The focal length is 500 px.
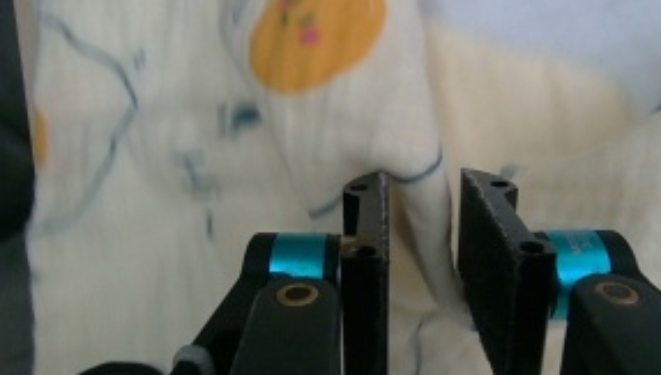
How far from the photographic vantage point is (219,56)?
175 millimetres

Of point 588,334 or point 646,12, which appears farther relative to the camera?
point 646,12

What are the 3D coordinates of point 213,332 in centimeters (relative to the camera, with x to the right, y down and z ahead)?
(-1.6, 2.0, 7.0)

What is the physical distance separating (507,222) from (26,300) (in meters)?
0.249

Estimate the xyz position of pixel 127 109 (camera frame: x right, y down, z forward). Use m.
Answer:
(-0.067, -0.026, 0.173)

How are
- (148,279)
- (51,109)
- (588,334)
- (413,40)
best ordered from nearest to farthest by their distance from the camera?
(588,334) → (413,40) → (148,279) → (51,109)

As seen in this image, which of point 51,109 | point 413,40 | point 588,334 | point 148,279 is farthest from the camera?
point 51,109

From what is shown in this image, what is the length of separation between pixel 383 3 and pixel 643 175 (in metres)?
0.072

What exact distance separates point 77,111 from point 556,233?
0.519ft

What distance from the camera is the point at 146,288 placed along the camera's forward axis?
0.150 metres

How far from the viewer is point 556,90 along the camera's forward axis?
0.157 meters

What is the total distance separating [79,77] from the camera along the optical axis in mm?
180

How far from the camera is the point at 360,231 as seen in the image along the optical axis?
8.4cm

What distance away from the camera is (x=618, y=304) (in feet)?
0.198

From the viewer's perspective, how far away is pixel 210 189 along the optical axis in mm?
159

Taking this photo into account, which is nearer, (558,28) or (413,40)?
(413,40)

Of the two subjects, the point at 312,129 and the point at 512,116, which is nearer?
the point at 312,129

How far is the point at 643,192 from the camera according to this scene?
10.6cm

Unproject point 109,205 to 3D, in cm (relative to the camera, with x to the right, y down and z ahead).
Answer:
(-6.8, 0.6, 16.1)

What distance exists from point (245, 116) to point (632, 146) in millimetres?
112

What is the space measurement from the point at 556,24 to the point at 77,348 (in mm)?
181

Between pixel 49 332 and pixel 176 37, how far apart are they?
0.338 feet

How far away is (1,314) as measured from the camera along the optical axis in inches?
9.76
